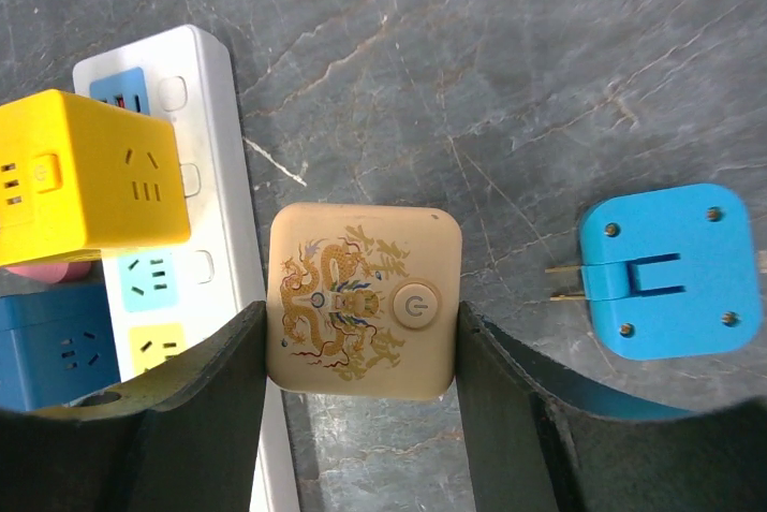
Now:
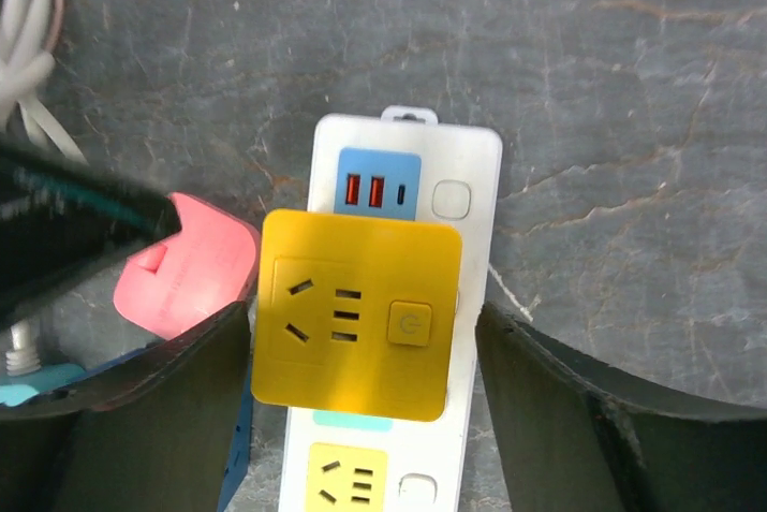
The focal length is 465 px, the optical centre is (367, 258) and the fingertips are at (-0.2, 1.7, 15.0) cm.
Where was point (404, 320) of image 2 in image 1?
[36, 171]
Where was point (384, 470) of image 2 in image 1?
[182, 339]
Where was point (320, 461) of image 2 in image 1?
[138, 342]
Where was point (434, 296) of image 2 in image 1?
[51, 145]
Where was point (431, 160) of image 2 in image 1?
[149, 67]
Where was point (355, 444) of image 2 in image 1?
[158, 322]
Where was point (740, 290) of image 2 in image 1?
[489, 92]
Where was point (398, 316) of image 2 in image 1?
[33, 170]
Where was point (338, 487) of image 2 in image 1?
[155, 362]
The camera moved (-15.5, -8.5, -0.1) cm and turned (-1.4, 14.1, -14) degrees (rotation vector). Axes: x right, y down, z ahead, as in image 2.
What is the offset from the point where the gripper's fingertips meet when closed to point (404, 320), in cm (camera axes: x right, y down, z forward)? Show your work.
Match in image 1: (36, 171)
Lens distortion: small
Corrected for the turn = (36, 171) rotated by (1.4, -14.1, 14) degrees = (-136, 23)
Parallax in x = -136 - 404 = -540 px
Pixels from centre = -136 - 367 = -503 px
Depth = (focal length · move right - pixels from centre · move ahead) / parallax = (465 · (-15.5) - (-503) · (-0.1)) / (-540) = (-7207.5 - 50.3) / (-540) = -7257.8 / (-540) = 13.4 cm
Right of the camera = (x - centre x) · depth / focal length = (404 - 367) · 13.4 / 465 = 1.1 cm
Down from the camera = (y - centre y) · depth / focal length = (320 - 258) · 13.4 / 465 = 1.8 cm
From the fingertips = (right, down, depth) - fingertips = (1.1, 1.8, 13.4) - (-0.2, 1.7, 15.0) = (1.3, 0.1, -1.6) cm
Would closing now pinch that exact spot? maybe
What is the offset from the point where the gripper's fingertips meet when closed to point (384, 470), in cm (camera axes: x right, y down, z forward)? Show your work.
Match in image 1: (182, 339)
Lens distortion: small
Corrected for the turn = (182, 339) rotated by (1.4, -14.1, 14) degrees = (18, 269)
Parallax in x = 18 - 384 = -366 px
Pixels from centre = 18 - 367 = -349 px
Depth = (focal length · move right - pixels from centre · move ahead) / parallax = (465 · (-15.5) - (-349) · (-0.1)) / (-366) = (-7207.5 - 34.9) / (-366) = -7242.4 / (-366) = 19.8 cm
Right of the camera = (x - centre x) · depth / focal length = (384 - 367) · 19.8 / 465 = 0.7 cm
Down from the camera = (y - centre y) · depth / focal length = (470 - 258) · 19.8 / 465 = 9.0 cm
From the fingertips = (right, down, depth) - fingertips = (0.7, 9.0, 19.8) - (-0.2, 1.7, 15.0) = (0.9, 7.3, 4.8) cm
Would closing now pinch that exact spot? no
